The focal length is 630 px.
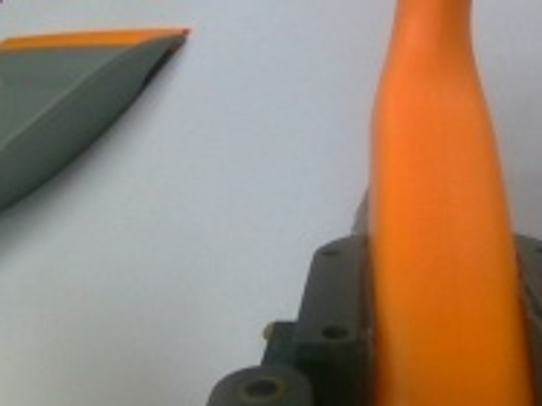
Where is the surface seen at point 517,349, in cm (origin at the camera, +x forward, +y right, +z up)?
(7.8, 3.2, -1.9)

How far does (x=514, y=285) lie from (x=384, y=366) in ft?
0.072

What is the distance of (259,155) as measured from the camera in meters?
0.232

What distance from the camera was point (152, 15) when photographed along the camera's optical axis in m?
0.353

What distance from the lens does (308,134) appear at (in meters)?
0.224

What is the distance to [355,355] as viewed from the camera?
0.242ft

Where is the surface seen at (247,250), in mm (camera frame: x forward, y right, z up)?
(206, -7, -16)

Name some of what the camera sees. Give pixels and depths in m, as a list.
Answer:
- orange handle [439,192]: 0.089 m

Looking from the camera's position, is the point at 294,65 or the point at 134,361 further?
the point at 294,65

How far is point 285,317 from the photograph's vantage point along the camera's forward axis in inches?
7.12

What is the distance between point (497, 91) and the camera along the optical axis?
0.613 feet

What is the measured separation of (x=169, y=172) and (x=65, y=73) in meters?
0.130

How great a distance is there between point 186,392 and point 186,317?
0.086 ft

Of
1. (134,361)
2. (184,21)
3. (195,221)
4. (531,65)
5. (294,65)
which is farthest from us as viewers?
(184,21)

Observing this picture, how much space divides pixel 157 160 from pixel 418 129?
0.186 meters

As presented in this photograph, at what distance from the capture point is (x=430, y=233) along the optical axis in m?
0.087

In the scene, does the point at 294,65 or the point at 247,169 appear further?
the point at 294,65

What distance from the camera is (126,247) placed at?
24.4cm
